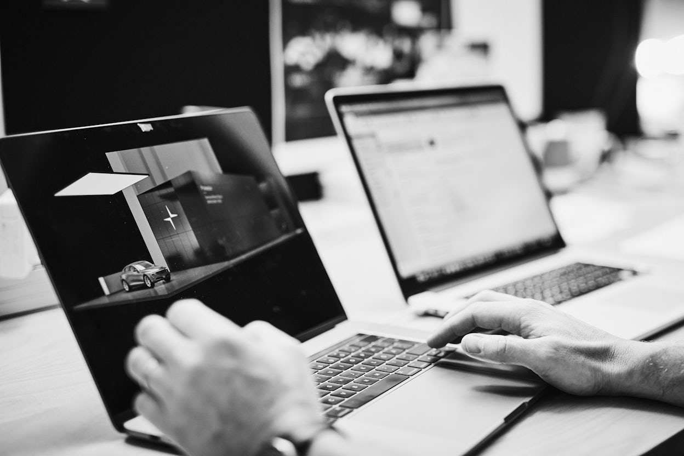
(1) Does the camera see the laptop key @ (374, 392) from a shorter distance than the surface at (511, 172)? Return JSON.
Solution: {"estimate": true}
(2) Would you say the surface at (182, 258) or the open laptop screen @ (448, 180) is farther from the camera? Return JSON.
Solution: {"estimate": "open laptop screen @ (448, 180)"}
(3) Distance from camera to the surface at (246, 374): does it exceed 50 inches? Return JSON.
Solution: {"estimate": false}
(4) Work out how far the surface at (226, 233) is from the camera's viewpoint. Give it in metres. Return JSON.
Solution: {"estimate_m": 0.916}
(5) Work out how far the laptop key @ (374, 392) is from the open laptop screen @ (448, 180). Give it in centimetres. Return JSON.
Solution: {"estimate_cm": 42.2}
